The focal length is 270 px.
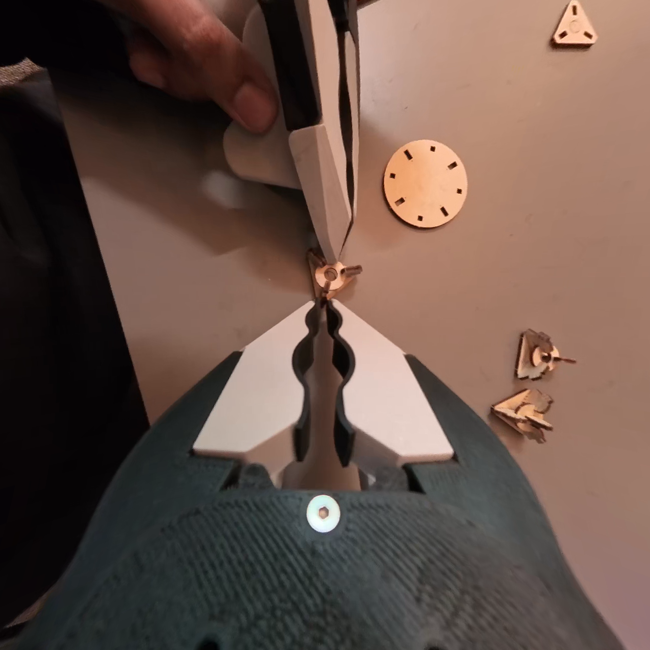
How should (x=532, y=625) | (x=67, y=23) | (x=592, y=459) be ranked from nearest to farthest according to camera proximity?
(x=532, y=625) < (x=67, y=23) < (x=592, y=459)

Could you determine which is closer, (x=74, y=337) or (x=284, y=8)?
(x=284, y=8)

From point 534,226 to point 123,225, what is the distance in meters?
0.253

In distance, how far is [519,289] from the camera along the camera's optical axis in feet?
0.584

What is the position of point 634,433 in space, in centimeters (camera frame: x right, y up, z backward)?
(21.2, -7.5, -18.7)

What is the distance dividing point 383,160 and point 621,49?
0.588 feet

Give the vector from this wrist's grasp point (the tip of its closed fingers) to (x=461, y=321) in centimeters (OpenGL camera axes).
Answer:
(8.7, -1.2, -2.2)

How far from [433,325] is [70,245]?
21.5cm

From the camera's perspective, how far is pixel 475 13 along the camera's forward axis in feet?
0.560

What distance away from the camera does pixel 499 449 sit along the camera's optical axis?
0.065 meters

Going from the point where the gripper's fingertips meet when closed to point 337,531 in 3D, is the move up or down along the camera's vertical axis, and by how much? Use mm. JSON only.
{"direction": "down", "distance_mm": 51}

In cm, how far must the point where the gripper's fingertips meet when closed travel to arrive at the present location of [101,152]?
15.0

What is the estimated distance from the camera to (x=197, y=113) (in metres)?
0.157

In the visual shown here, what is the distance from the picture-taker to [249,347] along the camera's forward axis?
0.097 metres

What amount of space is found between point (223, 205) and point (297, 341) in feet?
0.359

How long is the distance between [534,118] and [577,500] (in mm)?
254

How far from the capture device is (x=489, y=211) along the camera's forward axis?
175 millimetres

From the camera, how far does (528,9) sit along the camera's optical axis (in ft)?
0.570

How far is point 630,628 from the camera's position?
0.190 meters

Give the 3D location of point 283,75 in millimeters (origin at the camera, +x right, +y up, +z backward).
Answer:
(-14, 87, -95)

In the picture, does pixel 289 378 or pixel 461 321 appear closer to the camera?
pixel 289 378

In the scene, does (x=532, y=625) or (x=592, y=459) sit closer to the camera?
(x=532, y=625)

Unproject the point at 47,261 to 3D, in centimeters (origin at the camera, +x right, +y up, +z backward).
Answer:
(-14.6, 3.3, -14.4)

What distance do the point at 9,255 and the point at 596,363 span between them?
345 millimetres

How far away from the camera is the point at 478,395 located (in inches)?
6.97

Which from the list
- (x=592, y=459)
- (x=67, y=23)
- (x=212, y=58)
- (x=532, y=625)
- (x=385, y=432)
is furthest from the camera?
(x=592, y=459)

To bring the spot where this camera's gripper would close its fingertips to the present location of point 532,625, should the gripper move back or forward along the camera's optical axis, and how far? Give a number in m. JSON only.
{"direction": "back", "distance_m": 0.114}
